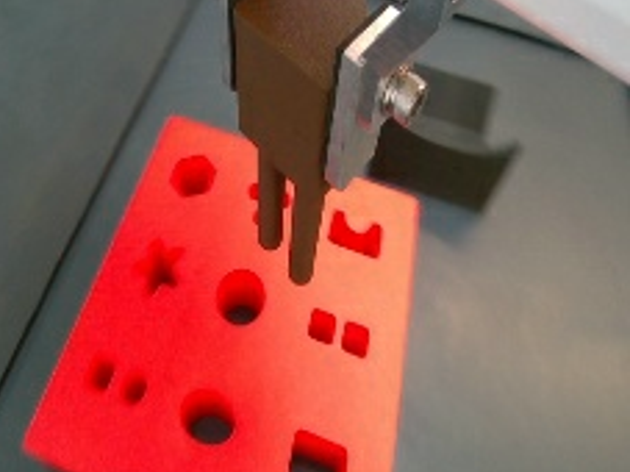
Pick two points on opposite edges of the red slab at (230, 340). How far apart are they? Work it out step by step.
Physical size ~ 22.6 cm
Edges: (92, 294), (397, 397)
Size in the image = sqrt((397 - 92)**2 + (397 - 294)**2) = 322 px
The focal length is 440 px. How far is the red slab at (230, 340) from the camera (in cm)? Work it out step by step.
Distance = focal length * physical size / size in the image = 440 * 22.6 / 322 = 30.9 cm
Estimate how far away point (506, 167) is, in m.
0.385
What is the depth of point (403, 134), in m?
0.395
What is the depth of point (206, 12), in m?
0.552
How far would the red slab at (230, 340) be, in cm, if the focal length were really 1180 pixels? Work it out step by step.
Distance = focal length * physical size / size in the image = 1180 * 22.6 / 322 = 82.8 cm
